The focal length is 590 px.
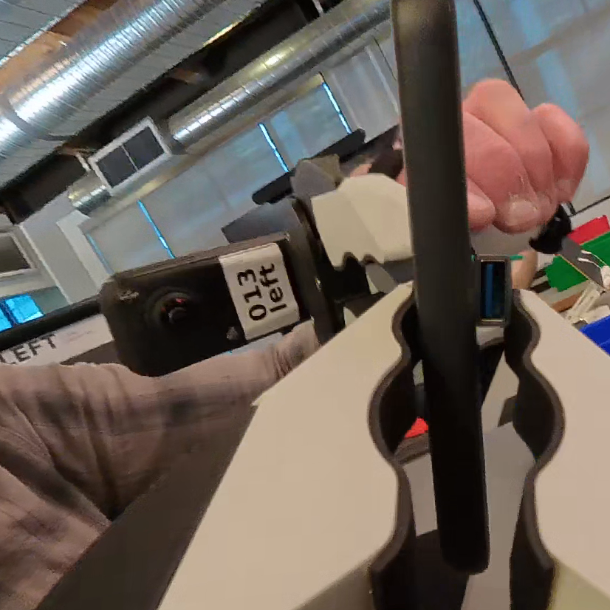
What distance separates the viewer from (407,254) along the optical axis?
6.49 inches

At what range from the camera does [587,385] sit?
0.09 meters

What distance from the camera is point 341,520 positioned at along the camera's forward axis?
2.94 inches

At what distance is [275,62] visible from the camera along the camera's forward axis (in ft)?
15.96

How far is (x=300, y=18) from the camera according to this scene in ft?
16.37

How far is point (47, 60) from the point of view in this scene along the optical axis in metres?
4.00
